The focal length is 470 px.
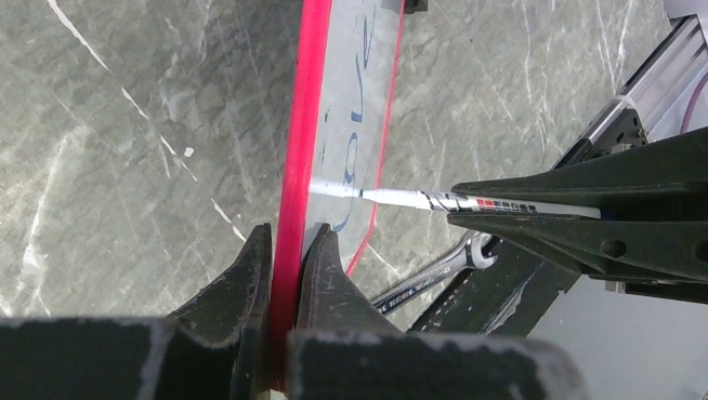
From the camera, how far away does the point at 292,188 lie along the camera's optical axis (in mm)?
103

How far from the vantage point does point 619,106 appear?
1.911 feet

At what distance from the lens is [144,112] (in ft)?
1.00

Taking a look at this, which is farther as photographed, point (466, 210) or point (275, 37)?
point (275, 37)

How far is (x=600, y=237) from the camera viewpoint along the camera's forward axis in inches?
8.36

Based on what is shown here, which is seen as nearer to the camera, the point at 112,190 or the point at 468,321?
the point at 112,190

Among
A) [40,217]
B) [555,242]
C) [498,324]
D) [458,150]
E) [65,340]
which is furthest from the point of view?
[498,324]

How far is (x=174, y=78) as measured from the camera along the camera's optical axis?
0.31 meters

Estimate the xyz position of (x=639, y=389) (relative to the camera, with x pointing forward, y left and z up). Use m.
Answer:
(0.671, -0.384, -0.256)

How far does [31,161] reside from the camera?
0.27m

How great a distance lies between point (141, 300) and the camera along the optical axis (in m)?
0.32

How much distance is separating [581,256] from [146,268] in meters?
0.27

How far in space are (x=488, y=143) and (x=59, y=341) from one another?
478 mm

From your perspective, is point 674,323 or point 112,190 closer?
point 112,190

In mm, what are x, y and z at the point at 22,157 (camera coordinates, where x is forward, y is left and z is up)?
(270, 206, 26)

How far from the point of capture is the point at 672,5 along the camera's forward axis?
2.144ft

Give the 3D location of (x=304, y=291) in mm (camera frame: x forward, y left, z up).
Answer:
(97, 10, -19)

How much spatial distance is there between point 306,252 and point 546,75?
47.6 cm

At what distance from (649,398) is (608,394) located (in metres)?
0.10

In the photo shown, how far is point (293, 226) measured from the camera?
10.5 centimetres

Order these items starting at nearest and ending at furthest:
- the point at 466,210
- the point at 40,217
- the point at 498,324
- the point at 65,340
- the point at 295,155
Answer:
1. the point at 65,340
2. the point at 295,155
3. the point at 466,210
4. the point at 40,217
5. the point at 498,324

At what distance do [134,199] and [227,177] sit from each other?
0.07 m

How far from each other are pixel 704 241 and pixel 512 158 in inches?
12.78
